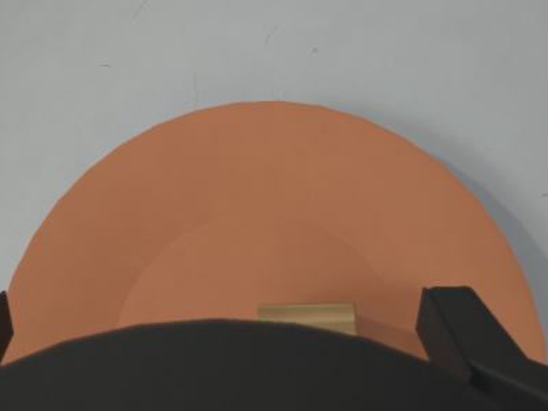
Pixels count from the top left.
Input: what depth is the plate at (263, 231) at
Output: 11.0 inches
Input: What's the distance from my viewpoint to pixel (496, 137)?
Output: 11.1 inches
Input: From the camera's point of view, is pixel (251, 233) more than 20 inches away? (yes/no)
Output: No
Input: Please give distance of pixel (496, 137) from the plate at (263, 231).
Output: 4.4 inches
Input: For the log: distance between pixel (541, 269) and pixel (217, 194)?
Output: 5.6 inches
